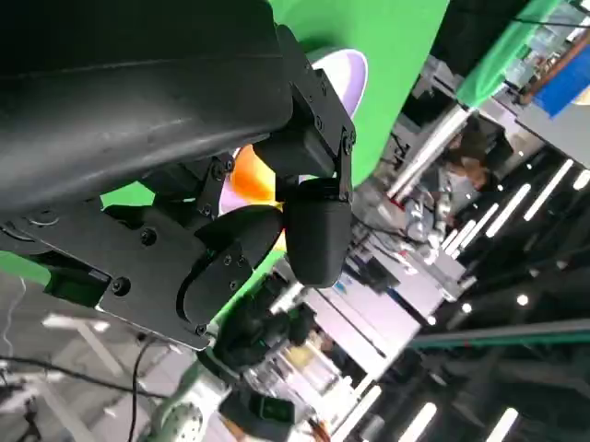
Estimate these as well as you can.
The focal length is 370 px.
From the lens, pixel [475, 355] is about 431 centimetres away.
The camera's distance to pixel [492, 272] comes out to 508 centimetres.
The camera sees pixel [414, 278] at a depth of 312 centimetres.
When pixel [522, 138] and pixel [364, 133] are compared by camera distance, the farther is pixel [522, 138].
From the viewpoint of this photo, pixel [538, 181] is 498 centimetres away.
